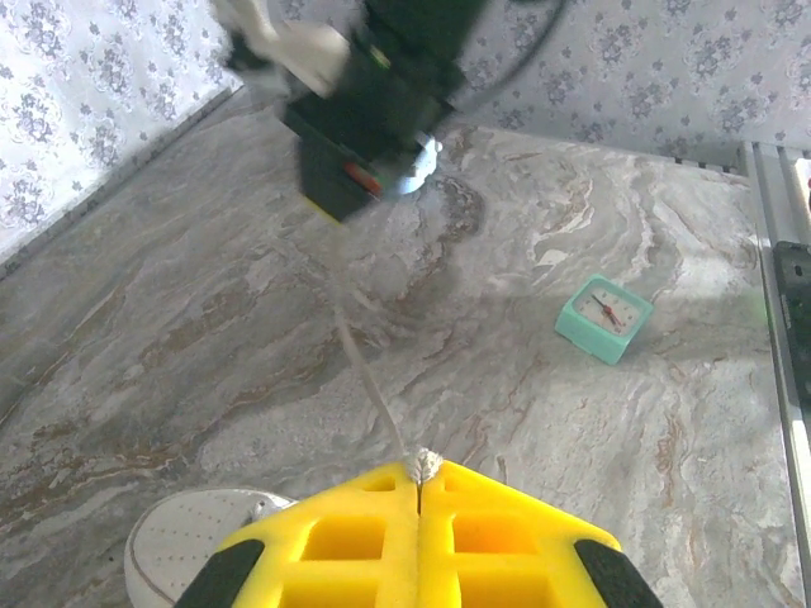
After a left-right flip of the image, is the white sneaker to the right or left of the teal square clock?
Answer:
right
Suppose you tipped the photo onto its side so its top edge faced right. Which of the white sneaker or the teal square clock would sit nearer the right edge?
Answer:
the teal square clock
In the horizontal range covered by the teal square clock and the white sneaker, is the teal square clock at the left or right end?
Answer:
right
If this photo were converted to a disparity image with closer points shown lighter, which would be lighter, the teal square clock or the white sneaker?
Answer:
the white sneaker
